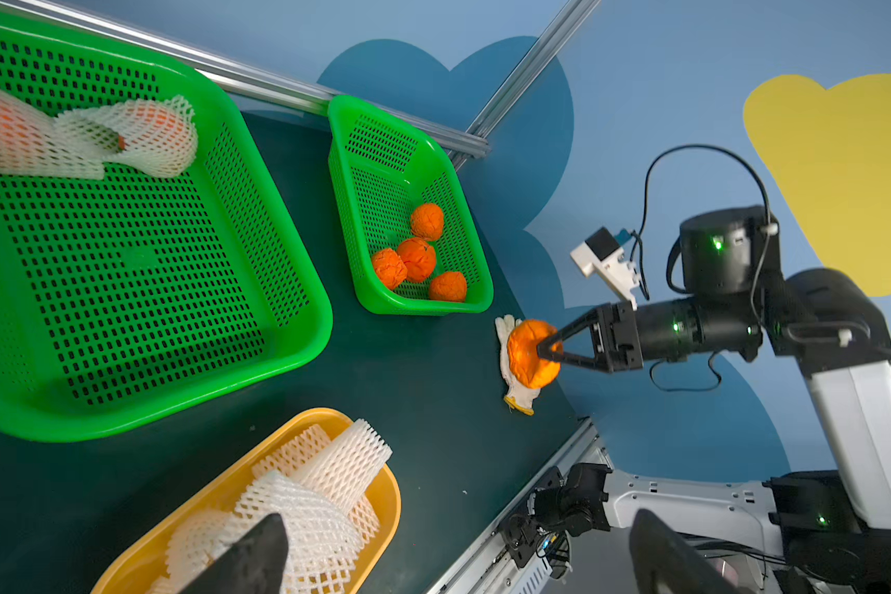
Q: How far must I translate sideways so my jaws align with the yellow tray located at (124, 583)? I need it in cm.
A: 26.0 cm to the left.
Q: which way in the cam pic up or down so the jaws face the yellow tray
A: Go down.
Q: find the forward offset of the yellow tray from the fingertips along the gripper's pointing direction
I need it in cm.
A: 9.0 cm from the fingertips.
